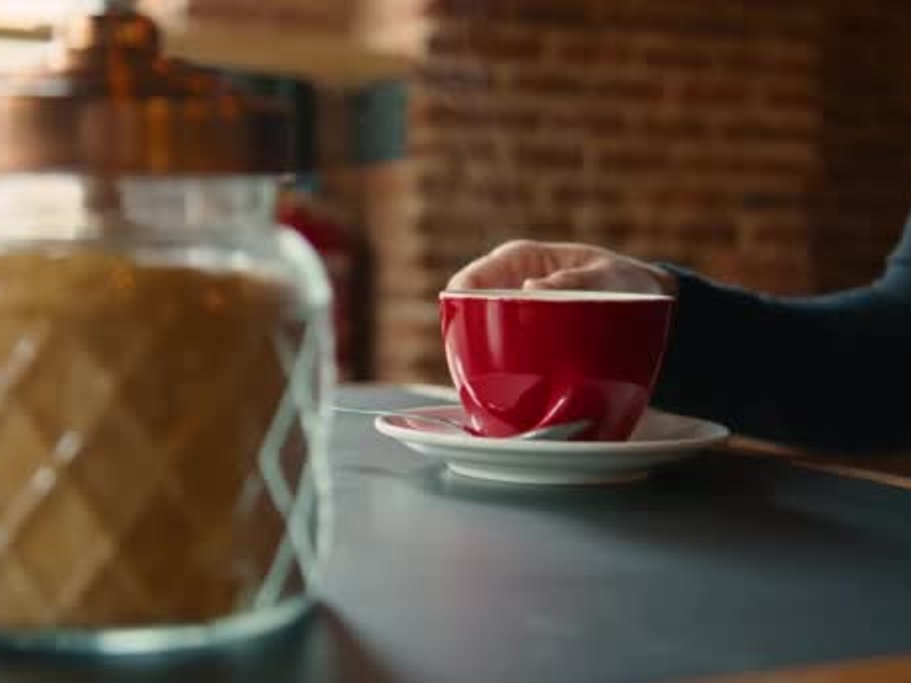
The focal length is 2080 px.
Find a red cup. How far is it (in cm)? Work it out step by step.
Position in the image: (554, 358)
Edges: (446, 354), (660, 360)
Size in the image = sqrt((660 - 446)^2 + (360 - 354)^2) = 214 px
Real size: about 9.3 cm
Depth = focal length * real size / size in the image = 2080 * 9.3 / 214 = 90.4 cm
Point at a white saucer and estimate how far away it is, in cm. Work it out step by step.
Position in the image: (552, 454)
Edges: (376, 426), (720, 442)
Size in the image = sqrt((720 - 376)^2 + (442 - 426)^2) = 344 px
Real size: about 14.6 cm
Depth = focal length * real size / size in the image = 2080 * 14.6 / 344 = 88.3 cm
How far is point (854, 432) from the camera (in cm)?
134.1
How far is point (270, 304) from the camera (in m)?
0.653
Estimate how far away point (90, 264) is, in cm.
63.7
